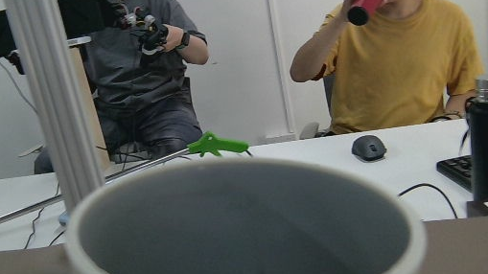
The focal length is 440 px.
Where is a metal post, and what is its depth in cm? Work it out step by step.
Pixel: (44, 65)
Edge pixels: (21, 57), (66, 44)
Span in pixels = sqrt((66 - 21)^2 + (57 - 44)^2) = 47 px
Real span ≈ 6.6 cm
Depth = focal length * real span / span in pixels = 440 * 6.6 / 47 = 61.8 cm
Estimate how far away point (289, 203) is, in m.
0.137
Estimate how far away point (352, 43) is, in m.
1.539
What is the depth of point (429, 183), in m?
0.873
